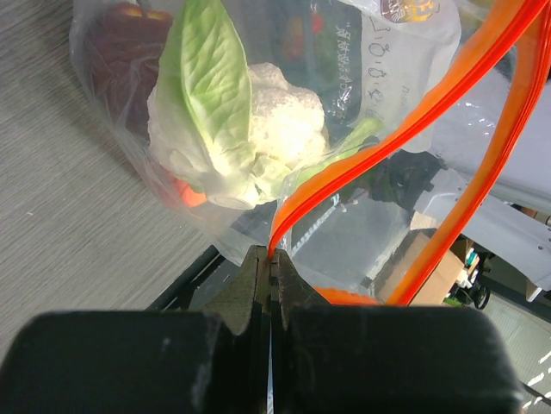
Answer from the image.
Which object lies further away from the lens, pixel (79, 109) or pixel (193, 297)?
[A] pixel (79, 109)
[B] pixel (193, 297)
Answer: B
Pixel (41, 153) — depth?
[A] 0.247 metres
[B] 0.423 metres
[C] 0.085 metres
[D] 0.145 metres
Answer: A
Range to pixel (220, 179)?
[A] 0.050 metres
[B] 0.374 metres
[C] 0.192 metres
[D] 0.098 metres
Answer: C
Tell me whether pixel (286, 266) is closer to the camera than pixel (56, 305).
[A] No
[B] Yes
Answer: B
